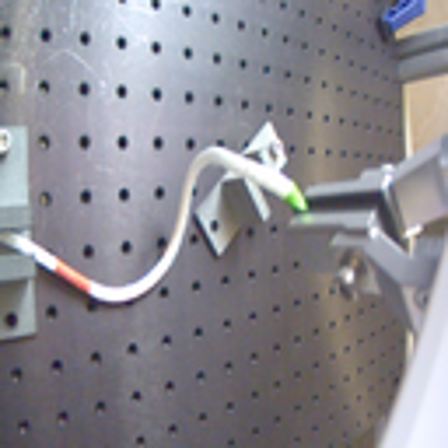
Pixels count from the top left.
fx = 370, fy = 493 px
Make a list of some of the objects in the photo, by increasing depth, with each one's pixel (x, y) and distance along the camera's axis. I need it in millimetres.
1. gray metal bracket: [15, 187], 180 mm
2. gray metal bracket: [232, 204], 267 mm

